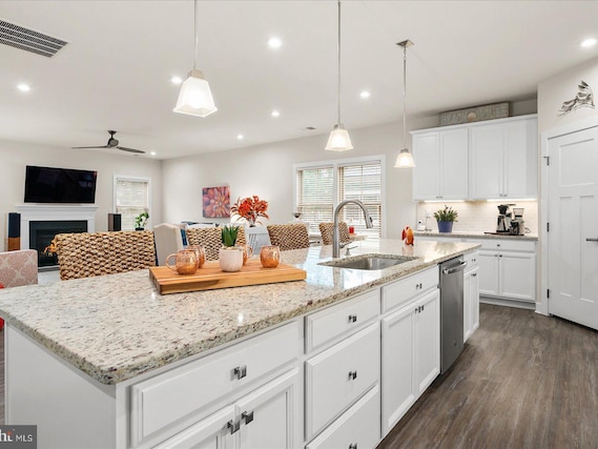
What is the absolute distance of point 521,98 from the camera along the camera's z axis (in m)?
4.70

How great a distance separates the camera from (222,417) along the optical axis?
903 millimetres

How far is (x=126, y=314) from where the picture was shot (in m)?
1.05

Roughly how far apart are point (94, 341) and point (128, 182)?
9355mm

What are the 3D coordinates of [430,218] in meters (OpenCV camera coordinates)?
(2.09, -0.10, 5.65)

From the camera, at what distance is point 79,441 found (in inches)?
32.7

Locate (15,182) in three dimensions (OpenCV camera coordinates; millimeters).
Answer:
(-5855, -869, 7355)

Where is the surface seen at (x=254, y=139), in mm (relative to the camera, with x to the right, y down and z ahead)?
(-903, -1745, 7277)

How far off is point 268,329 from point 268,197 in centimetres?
672

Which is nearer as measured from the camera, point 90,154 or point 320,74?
point 320,74

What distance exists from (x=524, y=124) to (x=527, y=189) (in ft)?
2.71

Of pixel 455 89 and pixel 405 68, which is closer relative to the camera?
pixel 405 68

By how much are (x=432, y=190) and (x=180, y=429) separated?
5127 millimetres

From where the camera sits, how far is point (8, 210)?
728cm

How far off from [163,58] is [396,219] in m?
4.14

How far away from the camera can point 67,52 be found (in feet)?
11.0

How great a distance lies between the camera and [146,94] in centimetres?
454

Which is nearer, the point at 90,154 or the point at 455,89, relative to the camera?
the point at 455,89

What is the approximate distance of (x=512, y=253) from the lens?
442cm

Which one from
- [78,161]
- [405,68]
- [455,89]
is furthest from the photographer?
[78,161]

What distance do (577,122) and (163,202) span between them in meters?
9.10

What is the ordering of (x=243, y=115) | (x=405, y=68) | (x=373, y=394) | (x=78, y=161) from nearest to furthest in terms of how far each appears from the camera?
(x=373, y=394), (x=405, y=68), (x=243, y=115), (x=78, y=161)

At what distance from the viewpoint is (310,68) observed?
3.75m
